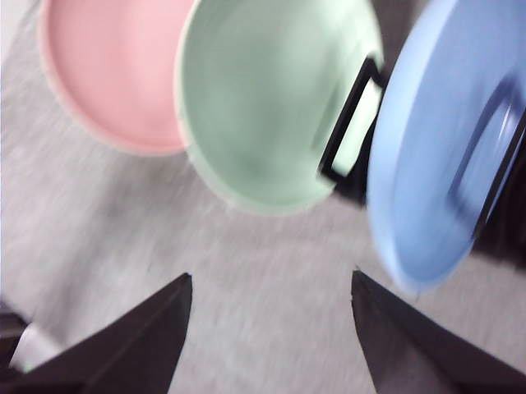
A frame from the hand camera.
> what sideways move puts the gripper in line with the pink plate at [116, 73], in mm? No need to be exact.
left 156
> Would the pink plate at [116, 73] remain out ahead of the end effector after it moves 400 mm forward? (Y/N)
N.
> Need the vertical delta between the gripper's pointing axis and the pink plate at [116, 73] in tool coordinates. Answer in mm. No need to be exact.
up 51
